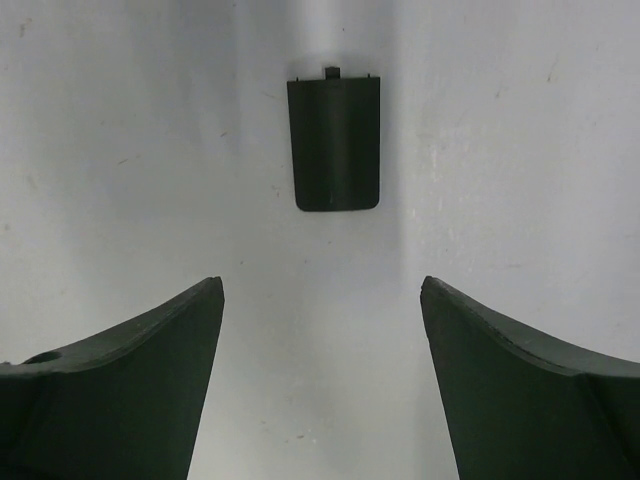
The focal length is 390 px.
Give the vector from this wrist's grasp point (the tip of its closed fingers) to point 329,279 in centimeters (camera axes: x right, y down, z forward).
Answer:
(0.4, 0.1, 4.5)

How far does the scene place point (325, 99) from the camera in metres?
0.155

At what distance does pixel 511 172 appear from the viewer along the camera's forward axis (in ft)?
0.561

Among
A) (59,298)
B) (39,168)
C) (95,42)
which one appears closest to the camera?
(95,42)

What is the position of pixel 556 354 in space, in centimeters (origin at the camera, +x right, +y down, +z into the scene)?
(4.5, 2.2, 7.5)

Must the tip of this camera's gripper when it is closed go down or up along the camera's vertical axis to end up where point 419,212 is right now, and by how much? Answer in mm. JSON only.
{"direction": "up", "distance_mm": 31}

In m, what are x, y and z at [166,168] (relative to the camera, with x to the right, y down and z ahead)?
(-0.071, -0.034, 0.176)

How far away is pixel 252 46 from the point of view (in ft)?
0.510

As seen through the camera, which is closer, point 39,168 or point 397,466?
point 39,168

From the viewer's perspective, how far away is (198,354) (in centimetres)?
12.1

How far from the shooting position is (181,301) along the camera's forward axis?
0.382 ft

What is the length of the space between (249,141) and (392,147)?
6.2 cm

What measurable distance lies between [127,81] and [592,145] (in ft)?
0.653

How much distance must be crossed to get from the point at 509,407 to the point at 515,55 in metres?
0.136

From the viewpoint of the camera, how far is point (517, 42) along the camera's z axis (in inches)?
5.95

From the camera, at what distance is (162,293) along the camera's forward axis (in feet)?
0.657

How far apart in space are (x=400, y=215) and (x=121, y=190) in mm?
130

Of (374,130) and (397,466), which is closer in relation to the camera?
(374,130)

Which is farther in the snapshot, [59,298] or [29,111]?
[59,298]

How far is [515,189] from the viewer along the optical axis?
0.570ft

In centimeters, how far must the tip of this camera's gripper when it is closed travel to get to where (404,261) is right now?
5.7

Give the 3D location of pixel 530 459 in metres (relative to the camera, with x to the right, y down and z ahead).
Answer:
(0.039, 0.041, 0.073)

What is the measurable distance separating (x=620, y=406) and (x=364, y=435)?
0.208 meters

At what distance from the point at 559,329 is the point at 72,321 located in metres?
0.258

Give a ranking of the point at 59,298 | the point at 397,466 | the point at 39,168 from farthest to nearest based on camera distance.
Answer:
the point at 397,466
the point at 59,298
the point at 39,168

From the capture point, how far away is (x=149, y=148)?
0.173 meters

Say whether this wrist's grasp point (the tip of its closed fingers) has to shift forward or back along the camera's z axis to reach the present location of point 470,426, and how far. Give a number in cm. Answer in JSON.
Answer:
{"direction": "back", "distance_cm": 4.9}
